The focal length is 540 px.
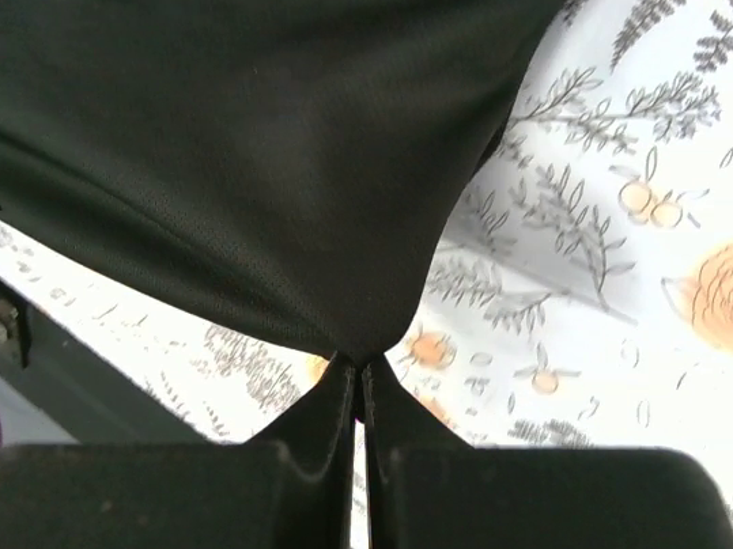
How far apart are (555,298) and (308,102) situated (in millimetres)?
107

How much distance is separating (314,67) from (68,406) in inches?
15.10

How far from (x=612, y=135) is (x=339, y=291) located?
0.313ft

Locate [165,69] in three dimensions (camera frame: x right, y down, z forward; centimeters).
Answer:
(-6.7, -6.8, 17.7)

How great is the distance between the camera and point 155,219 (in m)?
0.156

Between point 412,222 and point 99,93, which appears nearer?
point 412,222

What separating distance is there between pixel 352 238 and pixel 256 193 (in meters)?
0.031

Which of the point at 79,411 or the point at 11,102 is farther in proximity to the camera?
the point at 79,411

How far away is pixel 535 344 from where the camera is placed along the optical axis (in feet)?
0.652

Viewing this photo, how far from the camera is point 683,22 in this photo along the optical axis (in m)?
0.142

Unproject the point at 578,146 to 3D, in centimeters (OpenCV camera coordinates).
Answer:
(6.6, -4.0, 16.6)

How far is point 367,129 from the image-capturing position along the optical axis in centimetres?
15.1

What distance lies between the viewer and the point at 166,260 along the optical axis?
0.531 feet

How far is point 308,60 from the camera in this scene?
163 millimetres

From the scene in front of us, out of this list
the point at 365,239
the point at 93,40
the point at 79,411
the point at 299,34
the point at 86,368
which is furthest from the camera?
the point at 79,411

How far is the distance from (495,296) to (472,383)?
0.138ft

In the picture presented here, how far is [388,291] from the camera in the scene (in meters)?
0.143

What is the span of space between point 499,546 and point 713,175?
0.157m

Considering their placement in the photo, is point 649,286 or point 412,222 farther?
point 649,286

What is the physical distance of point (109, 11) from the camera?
193 millimetres

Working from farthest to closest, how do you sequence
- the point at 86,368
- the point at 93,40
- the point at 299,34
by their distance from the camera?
the point at 86,368
the point at 93,40
the point at 299,34

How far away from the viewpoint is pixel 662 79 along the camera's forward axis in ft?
0.488

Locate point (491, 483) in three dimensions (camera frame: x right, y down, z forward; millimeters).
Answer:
(8, 13, 33)
